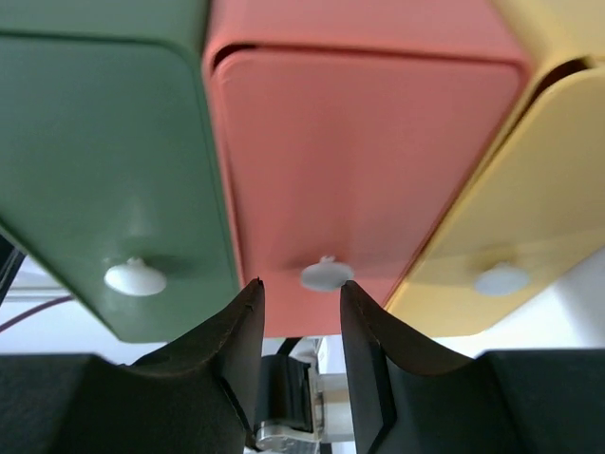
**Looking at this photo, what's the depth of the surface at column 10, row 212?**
Looks like 114 mm.

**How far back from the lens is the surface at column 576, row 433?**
Estimated at 29 mm.

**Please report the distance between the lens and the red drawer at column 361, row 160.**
Somewhere near 101 mm.

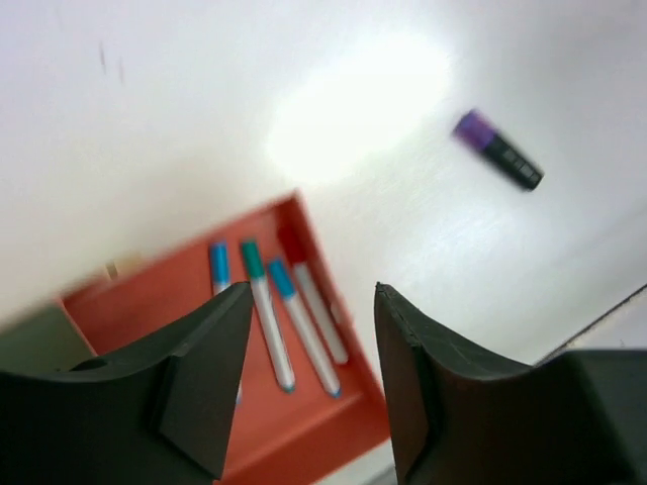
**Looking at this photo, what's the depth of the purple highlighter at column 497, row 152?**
Looks like 385 mm.

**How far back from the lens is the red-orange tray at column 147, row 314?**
Estimated at 279 mm.

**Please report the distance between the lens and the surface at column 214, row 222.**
Somewhere near 355 mm.

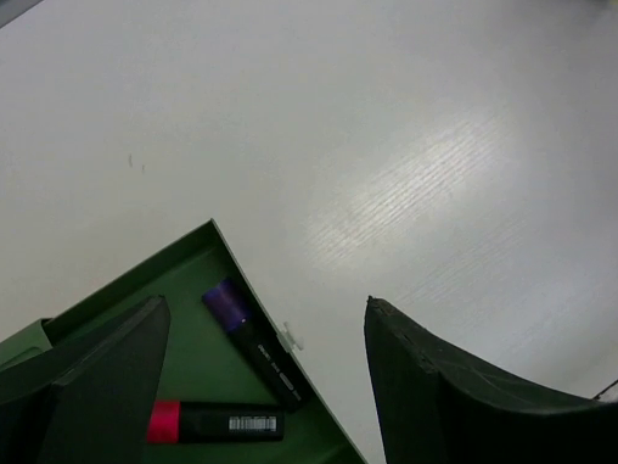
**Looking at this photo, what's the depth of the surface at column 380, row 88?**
Looks like 528 mm.

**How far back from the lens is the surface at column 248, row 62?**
Estimated at 527 mm.

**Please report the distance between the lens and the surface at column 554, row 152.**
Somewhere near 523 mm.

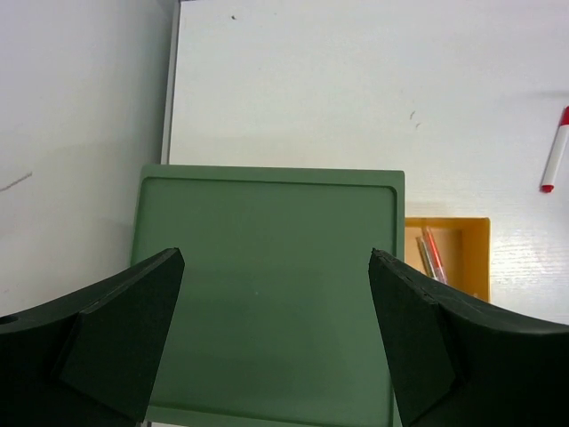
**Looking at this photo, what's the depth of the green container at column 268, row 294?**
Looks like 244 mm.

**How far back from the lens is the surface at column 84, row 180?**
Estimated at 467 mm.

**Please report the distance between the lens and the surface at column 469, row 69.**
Somewhere near 483 mm.

